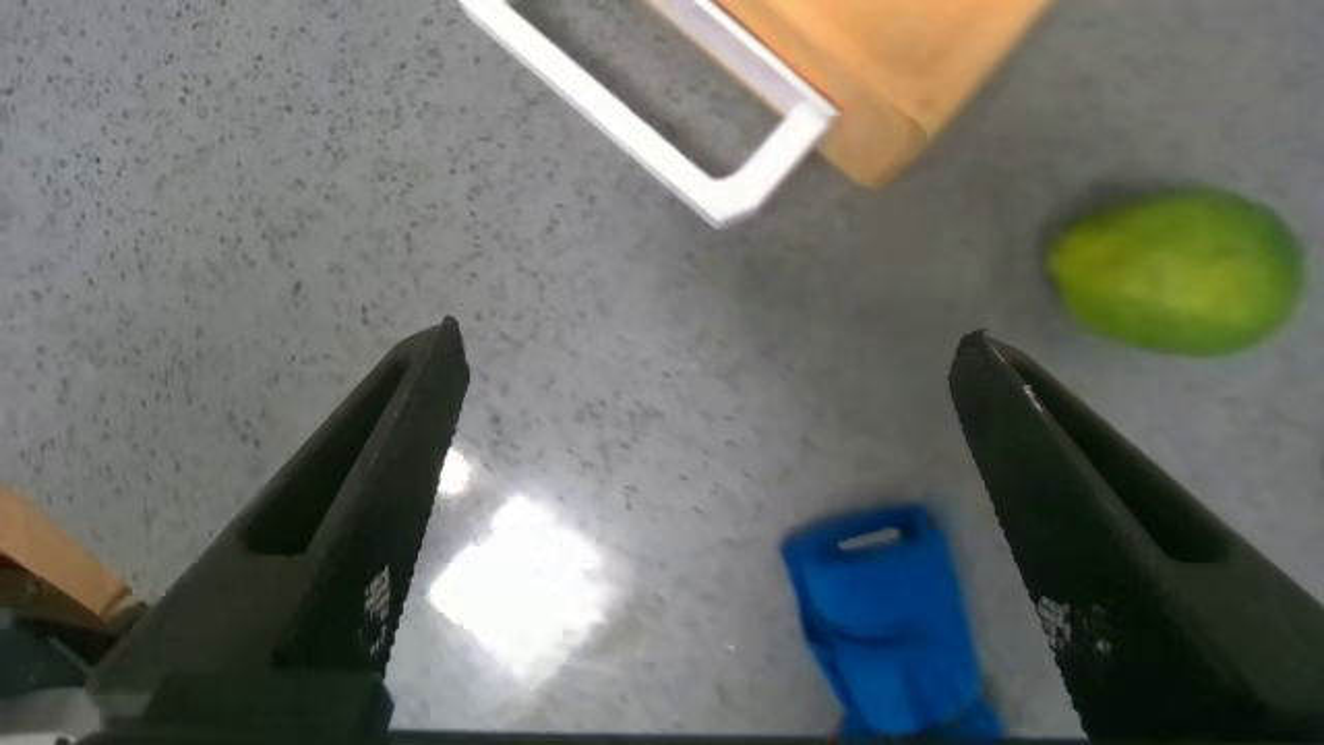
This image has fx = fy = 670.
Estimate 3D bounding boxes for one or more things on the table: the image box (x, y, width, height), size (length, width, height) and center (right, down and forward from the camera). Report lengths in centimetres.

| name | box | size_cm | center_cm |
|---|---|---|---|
| green mango | [1049, 188, 254, 168] | [7.1, 5.7, 5.8] | [19.1, -3.7, 26.5] |
| blue cloth | [782, 505, 221, 234] | [9.2, 6.1, 4.7] | [9.2, 10.8, 27.5] |

